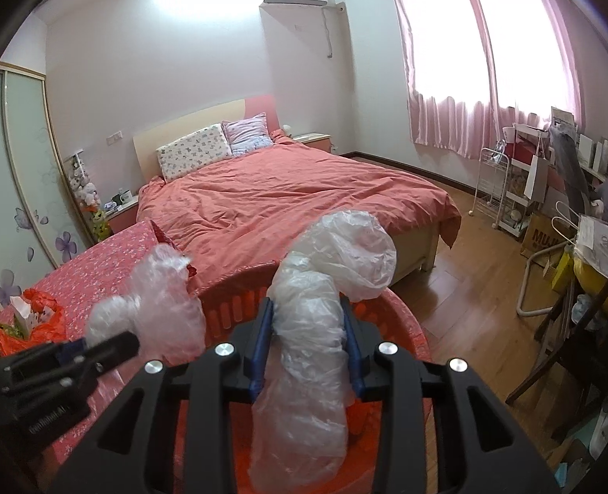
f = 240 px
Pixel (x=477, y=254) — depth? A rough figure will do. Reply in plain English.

The depth of pixel (x=477, y=254) is 1.2 m.

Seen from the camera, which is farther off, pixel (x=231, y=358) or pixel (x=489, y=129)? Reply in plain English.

Seen from the camera, of pixel (x=231, y=358) and pixel (x=489, y=129) the further one is pixel (x=489, y=129).

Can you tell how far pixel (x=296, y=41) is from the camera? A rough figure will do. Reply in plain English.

The camera is separated from pixel (x=296, y=41) by 2.0 m.

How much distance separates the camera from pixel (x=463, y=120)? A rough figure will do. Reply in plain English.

The distance between the lens and pixel (x=463, y=120) is 1.5 m.

